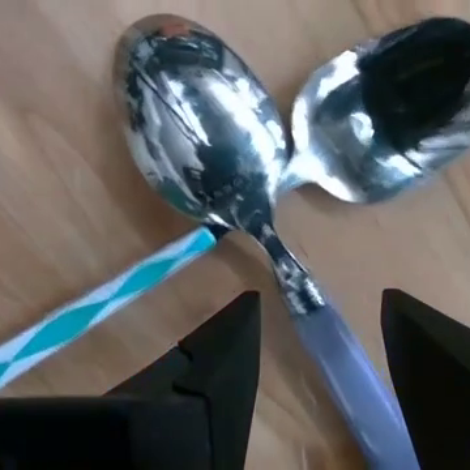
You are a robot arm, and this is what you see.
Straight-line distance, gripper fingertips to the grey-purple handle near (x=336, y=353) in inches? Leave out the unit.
0.7

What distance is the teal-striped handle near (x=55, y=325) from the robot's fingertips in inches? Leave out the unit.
2.7

